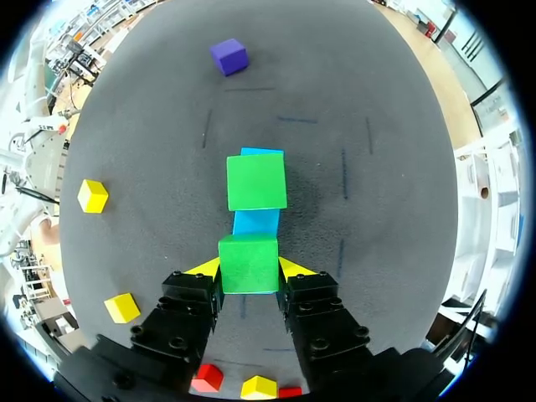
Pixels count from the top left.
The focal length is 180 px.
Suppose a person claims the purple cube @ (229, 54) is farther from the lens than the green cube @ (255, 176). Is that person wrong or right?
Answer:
Right
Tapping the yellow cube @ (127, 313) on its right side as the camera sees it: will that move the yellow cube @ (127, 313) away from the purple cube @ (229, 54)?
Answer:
Yes
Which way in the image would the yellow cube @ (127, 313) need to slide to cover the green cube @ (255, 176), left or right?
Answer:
Right
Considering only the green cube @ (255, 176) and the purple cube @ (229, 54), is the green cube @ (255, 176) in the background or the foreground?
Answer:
The foreground
